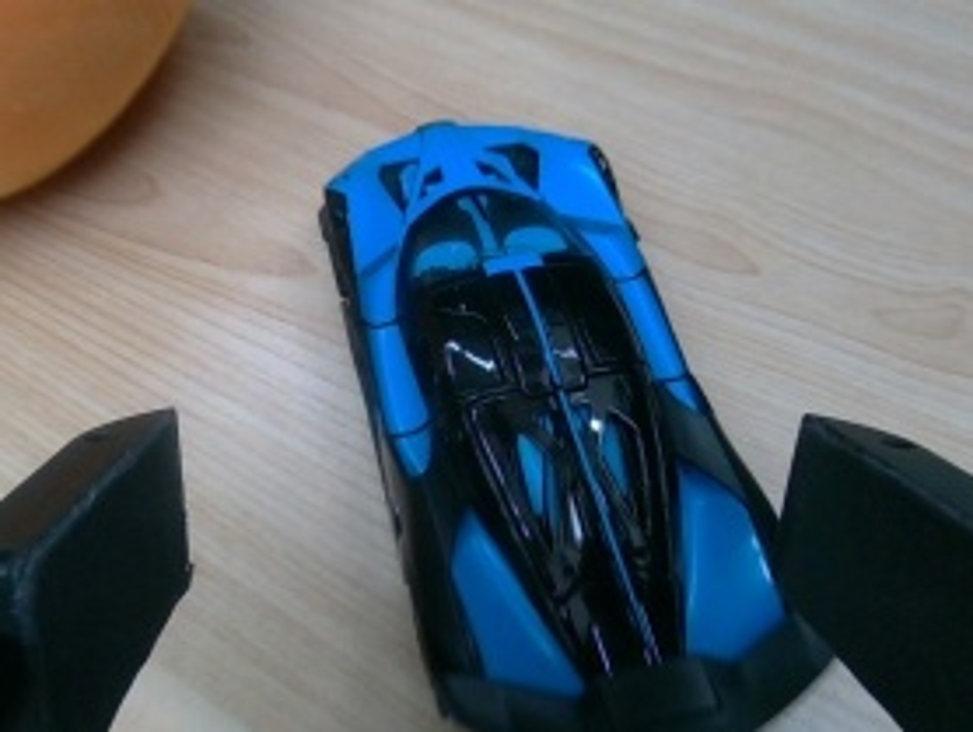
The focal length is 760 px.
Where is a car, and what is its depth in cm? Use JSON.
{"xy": [621, 649], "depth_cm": 12.3}
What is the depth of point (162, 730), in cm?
14.3
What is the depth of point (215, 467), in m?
0.167
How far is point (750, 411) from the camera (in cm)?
17.1
